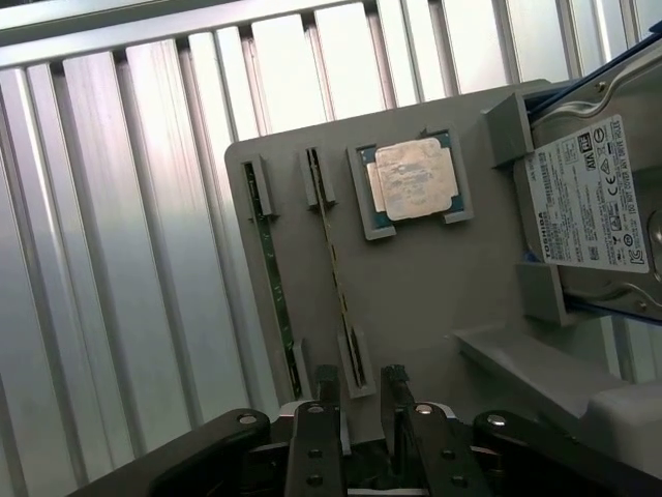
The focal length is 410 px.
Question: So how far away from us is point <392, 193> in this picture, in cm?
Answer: 23.4

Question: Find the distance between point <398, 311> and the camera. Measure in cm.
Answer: 24.9

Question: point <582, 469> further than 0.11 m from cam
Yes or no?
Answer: no

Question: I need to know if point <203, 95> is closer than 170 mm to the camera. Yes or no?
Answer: no

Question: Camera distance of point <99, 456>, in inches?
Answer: 10.1

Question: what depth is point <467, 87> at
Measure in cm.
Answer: 25.4

